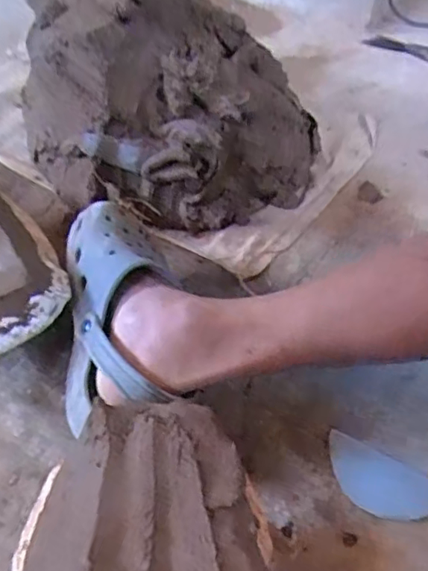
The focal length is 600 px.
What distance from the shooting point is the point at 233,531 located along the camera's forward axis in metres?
0.408

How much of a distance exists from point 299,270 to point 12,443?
1.252 ft

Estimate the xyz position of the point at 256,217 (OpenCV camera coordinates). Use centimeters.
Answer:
(5.7, -9.0, 79.1)

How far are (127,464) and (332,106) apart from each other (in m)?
0.813

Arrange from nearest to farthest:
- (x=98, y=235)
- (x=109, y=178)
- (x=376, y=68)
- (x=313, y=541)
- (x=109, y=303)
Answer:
(x=313, y=541) → (x=109, y=303) → (x=98, y=235) → (x=109, y=178) → (x=376, y=68)

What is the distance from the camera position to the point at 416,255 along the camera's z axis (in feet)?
1.710

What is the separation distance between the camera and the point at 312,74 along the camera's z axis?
1.135 metres

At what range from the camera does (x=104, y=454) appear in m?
0.426

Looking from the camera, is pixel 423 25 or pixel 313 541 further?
pixel 423 25

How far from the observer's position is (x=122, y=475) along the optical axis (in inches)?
16.47

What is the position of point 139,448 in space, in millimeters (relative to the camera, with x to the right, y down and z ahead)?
(-53, 117, 426)

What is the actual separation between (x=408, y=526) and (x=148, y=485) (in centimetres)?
23.7

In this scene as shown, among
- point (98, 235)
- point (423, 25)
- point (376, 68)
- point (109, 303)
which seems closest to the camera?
point (109, 303)

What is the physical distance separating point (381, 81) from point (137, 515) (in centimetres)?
100.7

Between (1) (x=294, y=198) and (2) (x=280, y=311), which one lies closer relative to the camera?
(2) (x=280, y=311)

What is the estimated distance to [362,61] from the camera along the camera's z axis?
1.239 meters

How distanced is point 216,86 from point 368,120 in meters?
0.360

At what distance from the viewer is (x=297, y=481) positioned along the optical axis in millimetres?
526

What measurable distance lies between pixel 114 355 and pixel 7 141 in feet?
1.853

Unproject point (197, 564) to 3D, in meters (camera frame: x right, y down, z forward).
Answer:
(-0.011, 0.185, 0.391)

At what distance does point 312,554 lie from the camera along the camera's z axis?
0.483 m

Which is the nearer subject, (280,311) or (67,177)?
(280,311)

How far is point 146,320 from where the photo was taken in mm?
518
